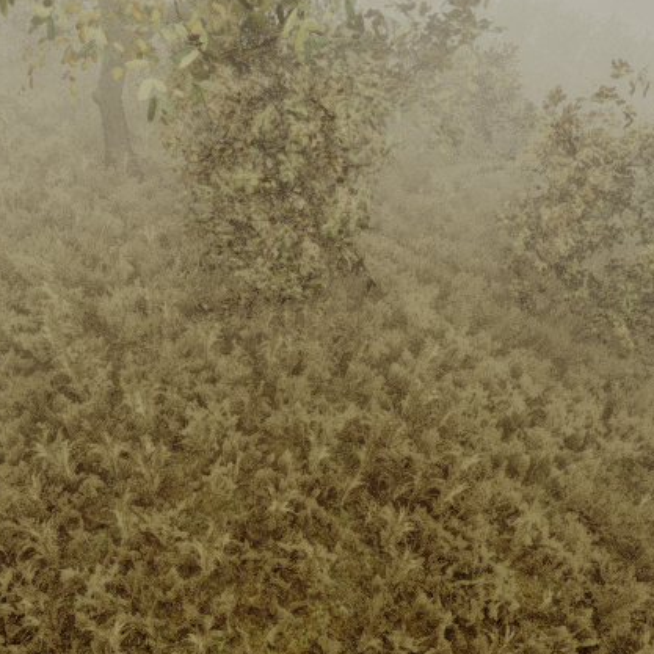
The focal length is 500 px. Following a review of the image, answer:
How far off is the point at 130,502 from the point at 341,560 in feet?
7.39

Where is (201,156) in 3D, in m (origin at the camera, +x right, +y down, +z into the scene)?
(-1.54, -2.07, 6.11)

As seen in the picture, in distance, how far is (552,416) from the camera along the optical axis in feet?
21.8

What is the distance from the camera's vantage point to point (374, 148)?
5.75 meters

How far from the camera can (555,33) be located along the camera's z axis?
72.1 feet

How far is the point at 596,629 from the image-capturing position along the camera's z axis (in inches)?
204

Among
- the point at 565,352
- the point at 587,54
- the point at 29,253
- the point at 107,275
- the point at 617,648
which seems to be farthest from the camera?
the point at 587,54

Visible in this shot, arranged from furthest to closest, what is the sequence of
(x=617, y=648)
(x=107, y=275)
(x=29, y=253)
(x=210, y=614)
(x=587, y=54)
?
(x=587, y=54) > (x=107, y=275) > (x=29, y=253) > (x=617, y=648) > (x=210, y=614)

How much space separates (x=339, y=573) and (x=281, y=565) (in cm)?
61

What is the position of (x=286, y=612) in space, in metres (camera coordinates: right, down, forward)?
(-0.38, 2.59, 4.48)

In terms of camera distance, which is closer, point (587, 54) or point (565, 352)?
point (565, 352)

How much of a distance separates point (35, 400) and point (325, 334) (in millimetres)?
3735

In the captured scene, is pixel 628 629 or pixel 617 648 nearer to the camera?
pixel 628 629

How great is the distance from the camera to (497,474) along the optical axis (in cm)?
604

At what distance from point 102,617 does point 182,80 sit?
17.4 feet

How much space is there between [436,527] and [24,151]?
893 centimetres

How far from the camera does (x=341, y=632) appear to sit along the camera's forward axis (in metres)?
4.71

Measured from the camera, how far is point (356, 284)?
8.14m

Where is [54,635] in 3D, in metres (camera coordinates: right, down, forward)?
(-2.24, 2.53, 3.97)

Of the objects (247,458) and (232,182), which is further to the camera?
(247,458)

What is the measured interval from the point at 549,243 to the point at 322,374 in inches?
160

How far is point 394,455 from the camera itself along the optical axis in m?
5.46

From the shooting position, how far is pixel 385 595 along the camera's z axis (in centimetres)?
491
